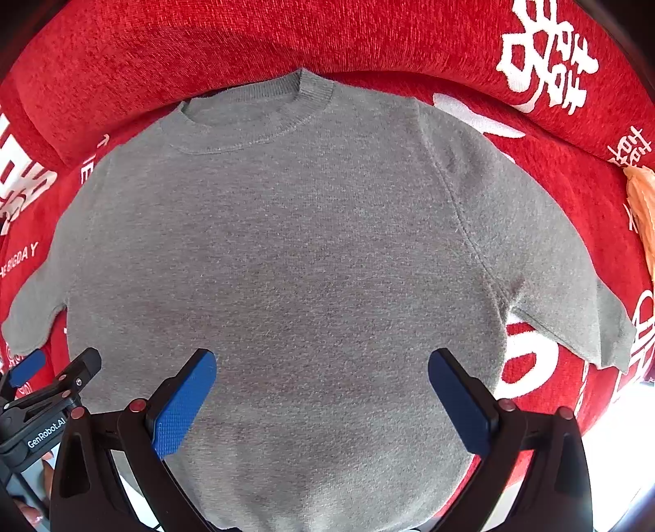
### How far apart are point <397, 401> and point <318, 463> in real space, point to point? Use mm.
around 73 mm

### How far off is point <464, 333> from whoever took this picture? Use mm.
around 151 mm

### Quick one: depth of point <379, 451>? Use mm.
around 145 mm

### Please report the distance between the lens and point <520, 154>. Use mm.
around 181 mm

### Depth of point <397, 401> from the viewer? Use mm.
around 150 mm

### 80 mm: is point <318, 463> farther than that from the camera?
yes

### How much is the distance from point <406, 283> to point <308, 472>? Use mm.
around 154 mm

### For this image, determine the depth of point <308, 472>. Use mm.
around 145 mm

